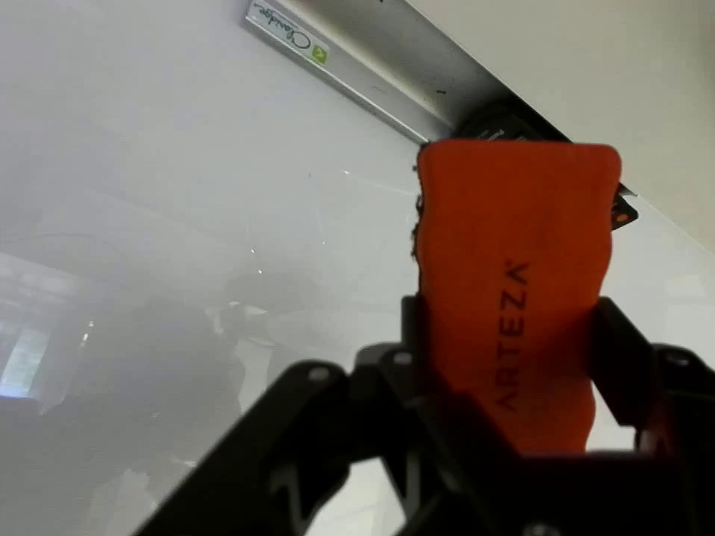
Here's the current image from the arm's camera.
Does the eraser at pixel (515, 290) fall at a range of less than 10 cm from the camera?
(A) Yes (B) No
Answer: (B)
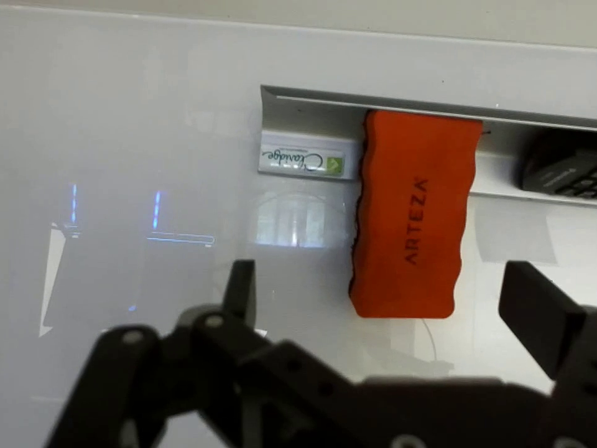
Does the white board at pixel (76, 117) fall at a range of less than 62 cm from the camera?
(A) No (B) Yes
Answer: (B)
